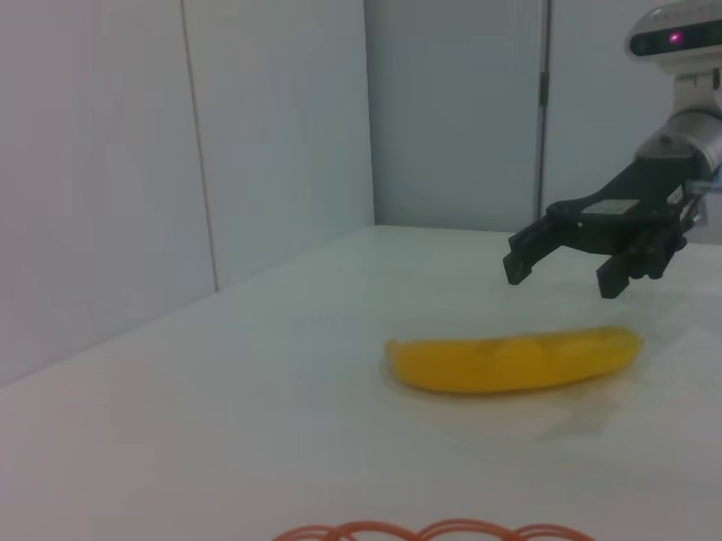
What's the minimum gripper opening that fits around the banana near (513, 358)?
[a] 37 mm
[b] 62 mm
[a] 37 mm
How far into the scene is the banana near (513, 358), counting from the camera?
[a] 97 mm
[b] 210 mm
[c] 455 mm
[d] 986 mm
[c] 455 mm
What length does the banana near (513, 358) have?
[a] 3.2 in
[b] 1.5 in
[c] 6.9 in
[c] 6.9 in
